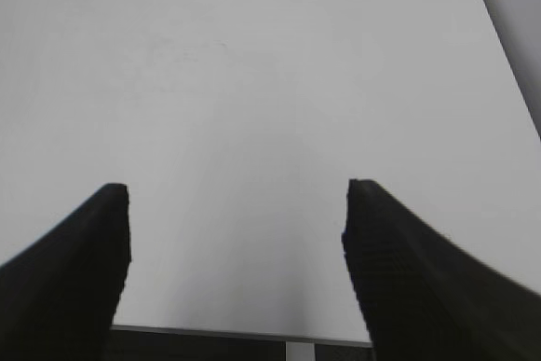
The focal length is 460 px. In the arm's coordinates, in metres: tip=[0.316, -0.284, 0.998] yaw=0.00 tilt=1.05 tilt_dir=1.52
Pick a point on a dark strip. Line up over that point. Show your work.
Dark strip: pixel (225, 347)
Where the gripper would land: (205, 359)
Error right in the picture ≈ 0.015 m
Error up in the picture ≈ 0.011 m
Picture right, in the arm's axes = (cos(yaw), sin(yaw)) = (cos(0.00), sin(0.00)) = (1.000, 0.000)
Picture up, in the arm's axes = (-sin(yaw), cos(yaw)) = (0.000, 1.000)
Move = error right × picture right + error up × picture up = 0.015 × (1.000, 0.000) + 0.011 × (0.000, 1.000) = (0.015, 0.011) m
Target = tip + move = (0.316, -0.284) + (0.015, 0.011) = (0.331, -0.273) m
Distance to move = √(0.015² + 0.011²) = 0.019 m
Lined up already (within 0.02 m)? 0.019 < 0.02, so yes
